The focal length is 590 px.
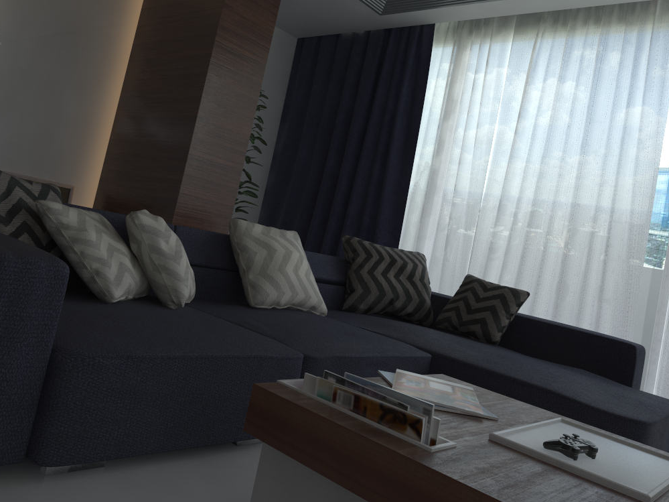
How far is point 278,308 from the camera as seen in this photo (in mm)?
2749

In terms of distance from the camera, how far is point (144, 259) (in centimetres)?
215

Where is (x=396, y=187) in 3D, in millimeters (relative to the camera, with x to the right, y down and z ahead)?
(494, -505, 4666)

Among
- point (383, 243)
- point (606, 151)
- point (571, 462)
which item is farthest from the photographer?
point (383, 243)

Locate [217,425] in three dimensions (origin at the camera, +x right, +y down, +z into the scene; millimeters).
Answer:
(-334, 493, 1735)

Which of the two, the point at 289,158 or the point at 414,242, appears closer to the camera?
the point at 414,242

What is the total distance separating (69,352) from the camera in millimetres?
1414

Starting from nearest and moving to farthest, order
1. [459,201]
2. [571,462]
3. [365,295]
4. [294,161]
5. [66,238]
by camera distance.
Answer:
[571,462]
[66,238]
[365,295]
[459,201]
[294,161]

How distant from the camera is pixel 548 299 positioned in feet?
12.8

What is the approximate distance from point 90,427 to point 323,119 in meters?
4.11

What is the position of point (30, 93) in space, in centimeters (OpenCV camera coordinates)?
(-211, -109, 402)

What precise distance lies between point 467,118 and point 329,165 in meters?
1.30

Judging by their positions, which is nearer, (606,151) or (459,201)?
(606,151)

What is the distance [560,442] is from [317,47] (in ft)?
15.9

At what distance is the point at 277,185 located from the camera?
5.50 m

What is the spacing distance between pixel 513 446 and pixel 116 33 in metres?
4.27

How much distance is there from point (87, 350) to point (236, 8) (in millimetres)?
2962

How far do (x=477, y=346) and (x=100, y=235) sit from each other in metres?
1.77

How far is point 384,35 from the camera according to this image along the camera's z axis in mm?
4933

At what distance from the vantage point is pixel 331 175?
509 centimetres

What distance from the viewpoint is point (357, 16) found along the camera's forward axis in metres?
4.73

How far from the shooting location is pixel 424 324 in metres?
3.54

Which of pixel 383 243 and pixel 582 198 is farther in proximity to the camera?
pixel 383 243
